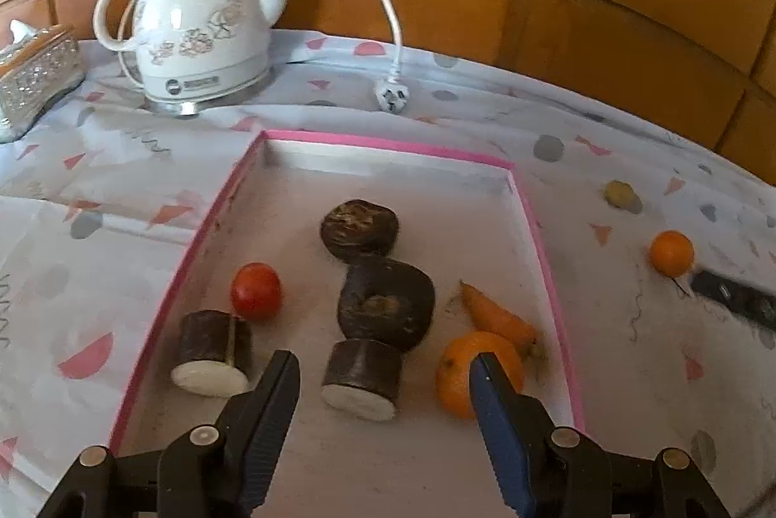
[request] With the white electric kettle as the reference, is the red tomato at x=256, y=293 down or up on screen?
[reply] down
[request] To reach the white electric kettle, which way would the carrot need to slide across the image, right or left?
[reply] left
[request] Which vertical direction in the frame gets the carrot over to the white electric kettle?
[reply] up
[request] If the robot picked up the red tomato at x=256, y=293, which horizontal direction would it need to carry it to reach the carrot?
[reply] right
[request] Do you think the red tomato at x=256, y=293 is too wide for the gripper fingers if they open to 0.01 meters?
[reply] Yep
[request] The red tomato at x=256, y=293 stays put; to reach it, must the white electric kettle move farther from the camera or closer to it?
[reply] closer
